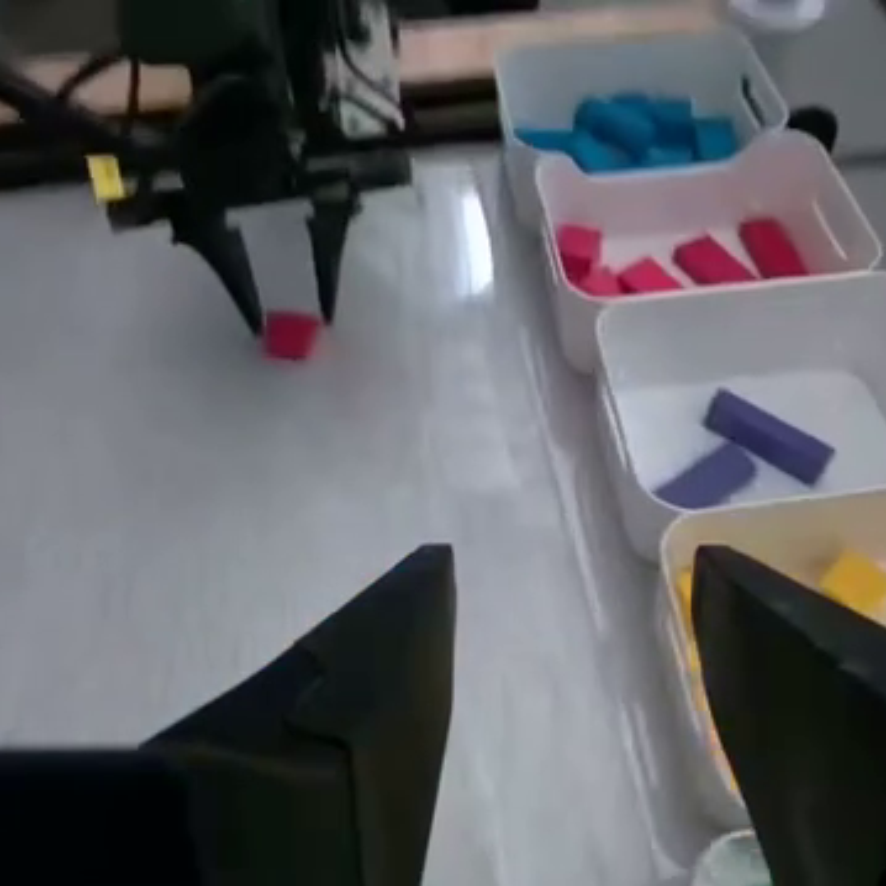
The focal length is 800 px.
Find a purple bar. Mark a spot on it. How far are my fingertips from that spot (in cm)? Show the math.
Where the fingertips would meet: pixel (564, 581), depth ≈ 10.9 cm
Purple bar: pixel (803, 455), depth ≈ 46.7 cm
Forward = object depth - fingertip depth = 46.7 - 10.9 = 35.8 cm
Right of the fingertips ≈ 17.5 cm
Down from the fingertips ≈ -1.3 cm
Distance = √(forward² + right² + down²) = √(35.8² + 17.5² + (-1.3)²) = 39.9 cm
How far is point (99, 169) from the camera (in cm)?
46.9
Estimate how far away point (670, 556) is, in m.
0.38
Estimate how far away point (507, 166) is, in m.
0.61
